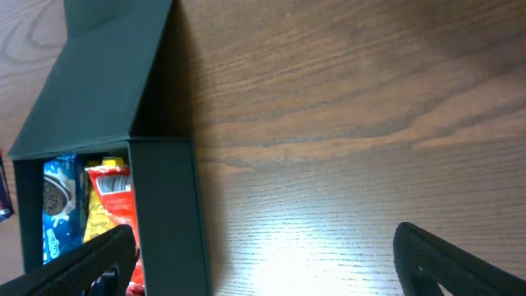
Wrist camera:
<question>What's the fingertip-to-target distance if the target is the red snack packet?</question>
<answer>~245mm.</answer>
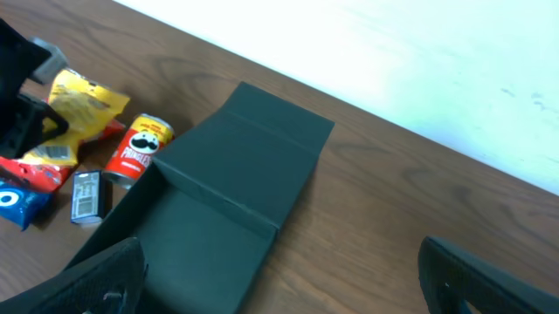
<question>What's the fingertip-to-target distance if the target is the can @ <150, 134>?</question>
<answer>~381mm.</answer>
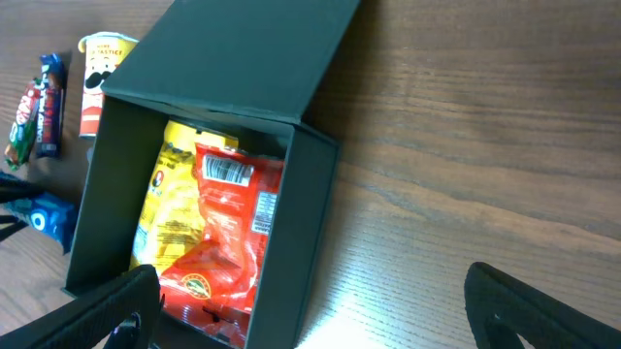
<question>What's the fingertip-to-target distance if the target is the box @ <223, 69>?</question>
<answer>~189mm.</answer>
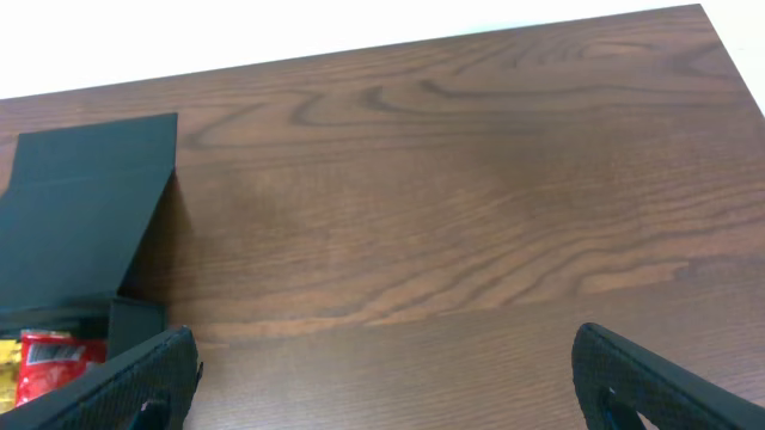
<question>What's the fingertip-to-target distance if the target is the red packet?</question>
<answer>~402mm.</answer>
